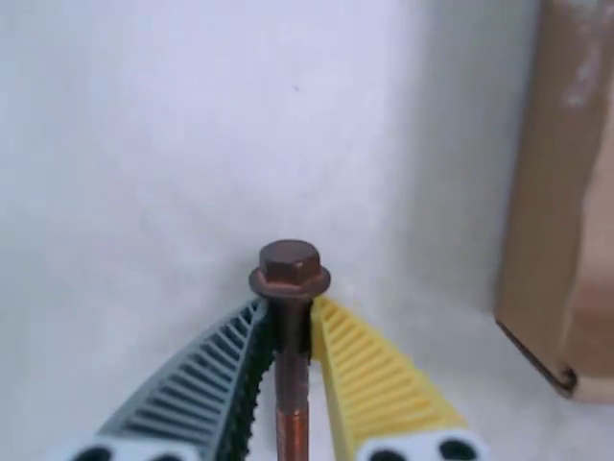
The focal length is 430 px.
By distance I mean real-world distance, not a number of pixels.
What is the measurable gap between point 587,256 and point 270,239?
99 millimetres

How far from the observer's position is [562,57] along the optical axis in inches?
4.33

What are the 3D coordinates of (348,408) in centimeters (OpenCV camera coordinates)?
(0.8, 3.6, 8.8)

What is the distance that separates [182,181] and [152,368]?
62mm

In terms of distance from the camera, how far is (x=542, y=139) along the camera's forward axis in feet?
0.378

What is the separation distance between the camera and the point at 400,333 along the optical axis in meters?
0.140

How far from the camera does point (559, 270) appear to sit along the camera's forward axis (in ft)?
0.324

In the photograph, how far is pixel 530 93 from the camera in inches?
5.04

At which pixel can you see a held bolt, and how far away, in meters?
[289, 273], 0.112 meters

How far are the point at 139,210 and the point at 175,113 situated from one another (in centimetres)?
3.2

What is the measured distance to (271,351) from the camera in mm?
118

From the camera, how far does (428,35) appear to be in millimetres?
131

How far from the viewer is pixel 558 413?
0.142m

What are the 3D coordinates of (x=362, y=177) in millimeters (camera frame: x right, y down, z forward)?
(17, -17, 135)

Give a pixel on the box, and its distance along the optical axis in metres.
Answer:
(565,191), 0.099 metres

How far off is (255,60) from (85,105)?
54 millimetres
